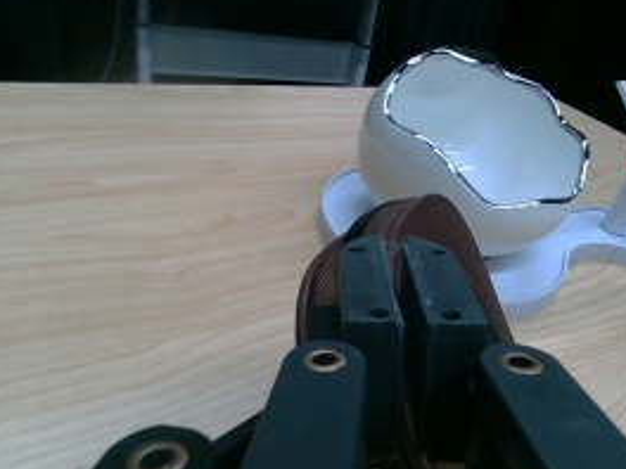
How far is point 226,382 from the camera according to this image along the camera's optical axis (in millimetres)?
225

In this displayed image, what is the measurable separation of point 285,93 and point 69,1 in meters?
1.333

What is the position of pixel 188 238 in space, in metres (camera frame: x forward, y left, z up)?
(0.306, 0.073, -0.002)

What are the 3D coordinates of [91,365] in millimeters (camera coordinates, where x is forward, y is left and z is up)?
(221, 94, -56)

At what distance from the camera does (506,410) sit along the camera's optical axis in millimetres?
61

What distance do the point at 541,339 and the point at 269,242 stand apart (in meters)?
0.169

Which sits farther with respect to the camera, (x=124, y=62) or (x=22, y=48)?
(x=124, y=62)

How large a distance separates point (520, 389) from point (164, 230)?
0.272 metres

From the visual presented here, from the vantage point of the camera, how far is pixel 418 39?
1.885m

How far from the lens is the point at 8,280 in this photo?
0.837 feet

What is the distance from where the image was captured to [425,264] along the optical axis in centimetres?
9.7

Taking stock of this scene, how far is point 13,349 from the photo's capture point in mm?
222

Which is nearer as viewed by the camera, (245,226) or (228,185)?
(245,226)

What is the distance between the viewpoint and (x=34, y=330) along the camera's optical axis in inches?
9.14

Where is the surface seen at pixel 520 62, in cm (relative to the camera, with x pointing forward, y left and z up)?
(156.7, -64.2, 53.2)

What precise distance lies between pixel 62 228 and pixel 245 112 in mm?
231

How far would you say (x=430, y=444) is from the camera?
8.0 centimetres

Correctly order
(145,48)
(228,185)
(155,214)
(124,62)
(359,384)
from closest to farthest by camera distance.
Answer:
(359,384)
(155,214)
(228,185)
(145,48)
(124,62)

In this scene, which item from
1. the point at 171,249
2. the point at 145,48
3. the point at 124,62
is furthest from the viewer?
the point at 124,62

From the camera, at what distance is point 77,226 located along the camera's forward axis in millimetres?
299

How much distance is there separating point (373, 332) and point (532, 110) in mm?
299

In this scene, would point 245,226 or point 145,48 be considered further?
point 145,48

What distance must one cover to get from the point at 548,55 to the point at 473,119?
4.349 feet
